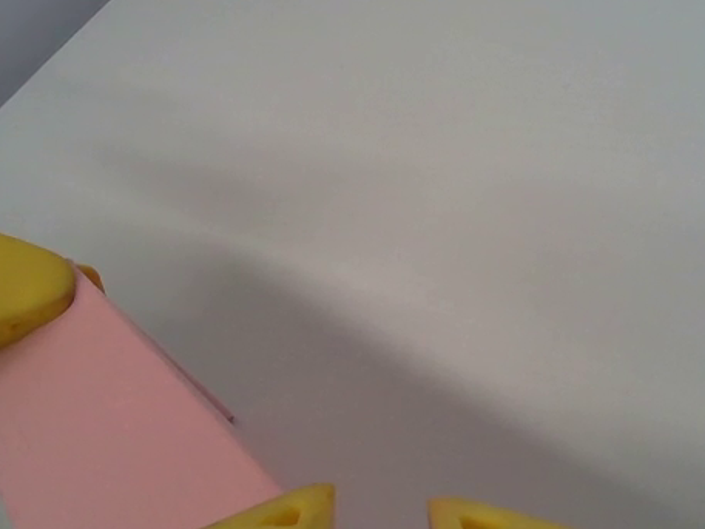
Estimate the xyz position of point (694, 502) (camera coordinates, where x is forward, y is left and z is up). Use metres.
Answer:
(0.158, -0.094, -0.065)

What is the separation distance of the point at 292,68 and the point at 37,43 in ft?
1.211

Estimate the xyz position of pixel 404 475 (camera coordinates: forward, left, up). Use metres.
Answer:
(0.196, -0.017, -0.070)

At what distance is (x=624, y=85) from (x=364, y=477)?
0.195m

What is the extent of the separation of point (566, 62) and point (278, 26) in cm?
21.0

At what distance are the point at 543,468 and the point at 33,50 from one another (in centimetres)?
62.4

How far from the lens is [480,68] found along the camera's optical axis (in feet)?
0.989

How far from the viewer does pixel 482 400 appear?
20.0cm

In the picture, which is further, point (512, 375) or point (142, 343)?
point (512, 375)

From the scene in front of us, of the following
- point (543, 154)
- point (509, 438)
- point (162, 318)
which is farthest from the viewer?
point (162, 318)

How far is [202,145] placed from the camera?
361 mm

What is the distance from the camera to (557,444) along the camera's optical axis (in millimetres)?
182

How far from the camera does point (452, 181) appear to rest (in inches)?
10.39

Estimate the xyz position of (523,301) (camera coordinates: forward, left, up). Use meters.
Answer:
(0.215, -0.062, -0.013)

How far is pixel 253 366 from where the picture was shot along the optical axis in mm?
248

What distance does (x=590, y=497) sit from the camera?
0.169m

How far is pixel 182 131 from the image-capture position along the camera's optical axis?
38.0cm

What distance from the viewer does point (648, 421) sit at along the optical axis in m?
0.175

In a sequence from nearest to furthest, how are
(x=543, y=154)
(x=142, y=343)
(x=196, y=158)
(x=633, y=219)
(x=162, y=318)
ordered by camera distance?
(x=142, y=343)
(x=633, y=219)
(x=543, y=154)
(x=162, y=318)
(x=196, y=158)

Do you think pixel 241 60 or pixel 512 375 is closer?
pixel 512 375

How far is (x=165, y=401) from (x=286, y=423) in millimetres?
95

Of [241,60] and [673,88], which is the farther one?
[241,60]

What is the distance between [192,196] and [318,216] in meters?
0.090
